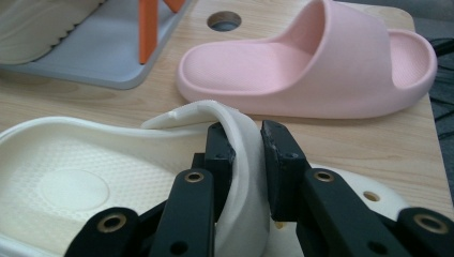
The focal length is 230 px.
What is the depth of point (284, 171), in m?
0.076
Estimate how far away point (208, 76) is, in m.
0.232
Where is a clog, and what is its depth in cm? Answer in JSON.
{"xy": [343, 69], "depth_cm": 19.6}
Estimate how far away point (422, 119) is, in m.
0.231
